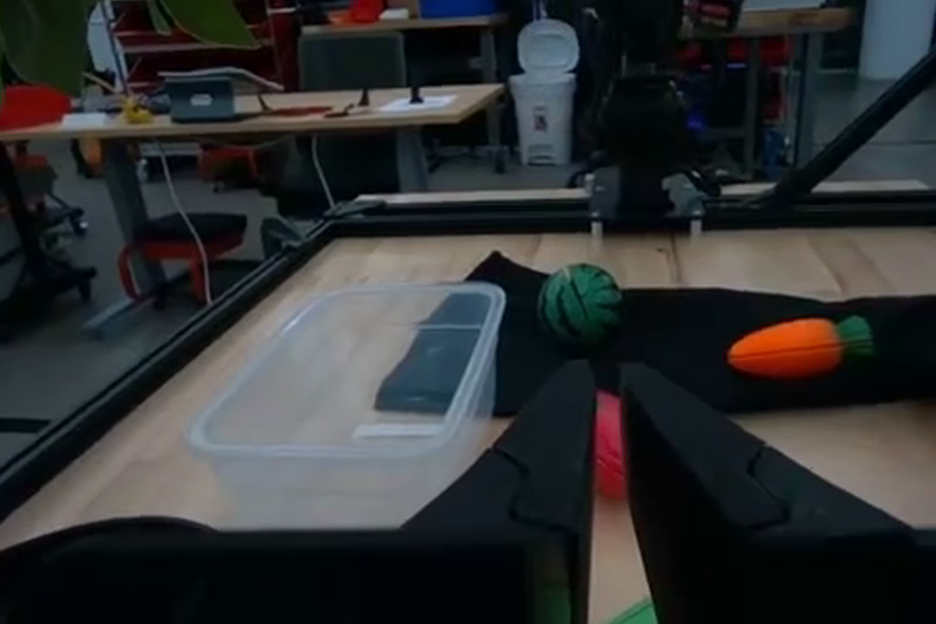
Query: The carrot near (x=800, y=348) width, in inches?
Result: 1.5 in
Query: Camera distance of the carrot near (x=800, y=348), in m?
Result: 0.448 m
